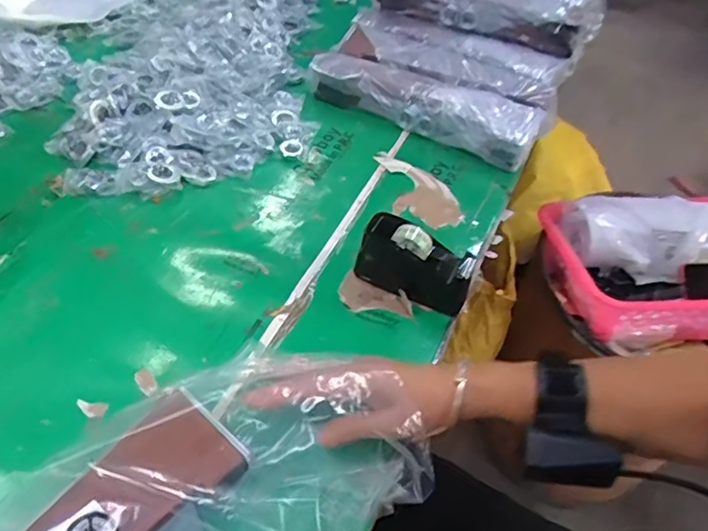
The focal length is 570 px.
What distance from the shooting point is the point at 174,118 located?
67.6cm

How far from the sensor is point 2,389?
1.605ft

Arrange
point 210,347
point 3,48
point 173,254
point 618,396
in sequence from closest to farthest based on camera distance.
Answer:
point 618,396
point 210,347
point 173,254
point 3,48

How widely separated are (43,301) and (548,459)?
1.547ft

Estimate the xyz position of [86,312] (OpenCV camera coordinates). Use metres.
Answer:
(-0.259, 0.046, 0.550)

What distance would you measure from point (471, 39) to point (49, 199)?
58.3 cm

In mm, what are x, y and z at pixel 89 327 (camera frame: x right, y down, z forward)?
(-252, 59, 542)

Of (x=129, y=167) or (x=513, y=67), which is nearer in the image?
(x=129, y=167)

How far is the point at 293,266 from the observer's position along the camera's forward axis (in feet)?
1.925

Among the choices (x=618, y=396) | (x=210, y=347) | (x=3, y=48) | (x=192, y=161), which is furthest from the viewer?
(x=3, y=48)

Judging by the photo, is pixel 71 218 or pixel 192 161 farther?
pixel 192 161

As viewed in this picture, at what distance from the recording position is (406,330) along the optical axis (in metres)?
0.553

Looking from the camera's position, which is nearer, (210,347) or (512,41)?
(210,347)

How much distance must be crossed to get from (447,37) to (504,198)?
0.276m

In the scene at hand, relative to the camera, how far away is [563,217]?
0.826 m

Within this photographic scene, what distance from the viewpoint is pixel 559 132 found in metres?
1.104

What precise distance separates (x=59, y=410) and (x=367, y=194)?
0.377 metres

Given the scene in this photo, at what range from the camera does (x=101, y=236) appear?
59.7cm

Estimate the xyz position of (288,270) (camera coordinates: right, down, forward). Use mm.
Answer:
(-68, 5, 584)

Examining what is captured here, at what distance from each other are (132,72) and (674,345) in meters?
0.795

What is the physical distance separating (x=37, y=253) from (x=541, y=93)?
2.033 ft

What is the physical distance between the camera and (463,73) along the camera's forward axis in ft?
2.466

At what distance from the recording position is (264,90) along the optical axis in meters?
0.750
